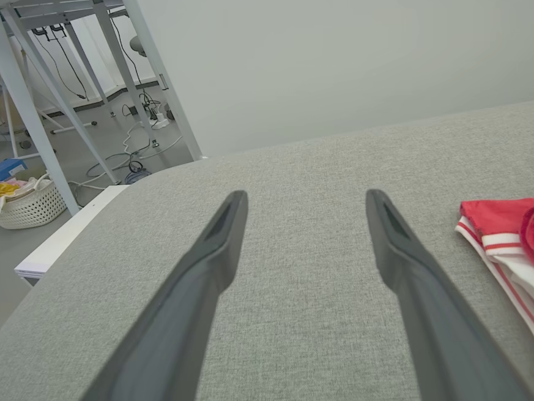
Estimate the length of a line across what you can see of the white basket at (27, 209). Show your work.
Real size ≈ 12.6 cm
Edges: (19, 197), (38, 225)
Size in pixels = √((38 − 19)² + (225 − 197)²) = 34 px
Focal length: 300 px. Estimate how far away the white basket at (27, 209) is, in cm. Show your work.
Depth = focal length × real size / size in pixels = 300 × 12.6 / 34 = 111.2 cm
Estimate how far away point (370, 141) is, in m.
0.400
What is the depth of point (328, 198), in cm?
31.0
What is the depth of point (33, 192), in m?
1.103
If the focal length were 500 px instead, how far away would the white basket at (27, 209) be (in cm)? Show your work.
Depth = focal length × real size / size in pixels = 500 × 12.6 / 34 = 185.3 cm
